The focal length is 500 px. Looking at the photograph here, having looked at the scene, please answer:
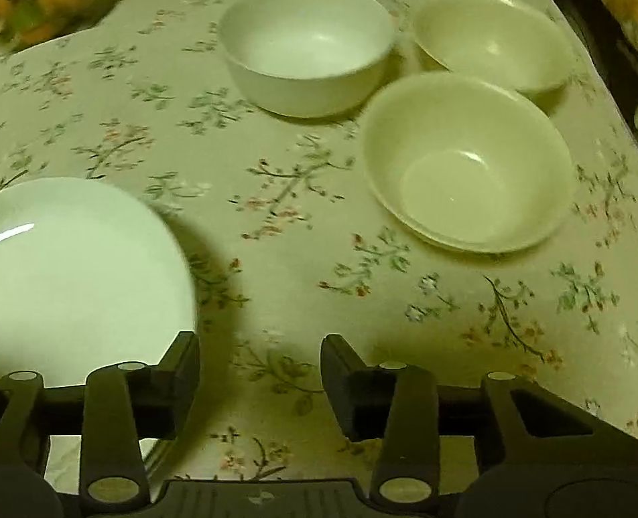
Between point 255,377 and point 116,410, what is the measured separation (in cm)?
15.6

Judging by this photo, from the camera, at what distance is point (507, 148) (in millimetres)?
272

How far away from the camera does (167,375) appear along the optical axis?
9.4 cm

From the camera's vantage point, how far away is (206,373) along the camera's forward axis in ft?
0.742

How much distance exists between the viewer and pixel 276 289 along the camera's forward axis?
9.78 inches

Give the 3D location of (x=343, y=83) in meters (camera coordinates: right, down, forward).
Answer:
(0.015, -0.098, 0.266)

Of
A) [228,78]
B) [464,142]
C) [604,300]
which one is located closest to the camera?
[604,300]

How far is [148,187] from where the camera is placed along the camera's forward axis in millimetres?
279

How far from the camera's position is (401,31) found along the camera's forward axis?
35.6cm

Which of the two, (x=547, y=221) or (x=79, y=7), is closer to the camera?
(x=547, y=221)

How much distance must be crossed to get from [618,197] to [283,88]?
221mm

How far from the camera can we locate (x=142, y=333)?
194 mm

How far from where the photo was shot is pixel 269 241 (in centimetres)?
26.2

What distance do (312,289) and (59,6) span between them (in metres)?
0.326

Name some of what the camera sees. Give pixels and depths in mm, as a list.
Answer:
- white bowl (310, 45): 334 mm

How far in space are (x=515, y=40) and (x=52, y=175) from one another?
34.1cm

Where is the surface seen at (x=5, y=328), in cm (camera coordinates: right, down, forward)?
(-15.9, 3.9, 21.6)
